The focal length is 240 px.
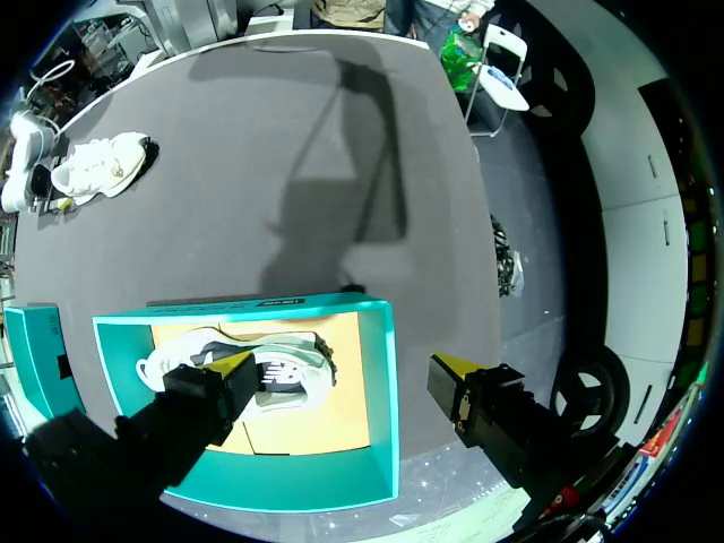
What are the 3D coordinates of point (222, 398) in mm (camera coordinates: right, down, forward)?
(-49, 47, 69)

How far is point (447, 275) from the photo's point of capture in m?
0.387

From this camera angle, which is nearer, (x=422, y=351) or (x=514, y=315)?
(x=422, y=351)

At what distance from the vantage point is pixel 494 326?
1.332 feet

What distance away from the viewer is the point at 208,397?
6.1 centimetres

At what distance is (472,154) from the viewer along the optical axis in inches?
16.19

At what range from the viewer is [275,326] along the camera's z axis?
32.8 cm

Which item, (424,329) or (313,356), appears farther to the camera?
(424,329)

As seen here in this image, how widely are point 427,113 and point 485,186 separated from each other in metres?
1.166

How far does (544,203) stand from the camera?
1.437m

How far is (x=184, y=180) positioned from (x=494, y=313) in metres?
0.619

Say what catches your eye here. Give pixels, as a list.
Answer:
- boxed shoe (295, 371)

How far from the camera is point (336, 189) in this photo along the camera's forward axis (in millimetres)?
358

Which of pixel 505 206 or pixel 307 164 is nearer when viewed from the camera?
pixel 307 164

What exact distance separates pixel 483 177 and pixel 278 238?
1.465m

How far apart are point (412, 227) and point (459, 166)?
0.174 meters

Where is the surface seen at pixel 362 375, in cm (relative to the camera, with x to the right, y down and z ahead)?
(1.3, 16.3, 35.0)

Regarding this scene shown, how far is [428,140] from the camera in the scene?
39.2cm
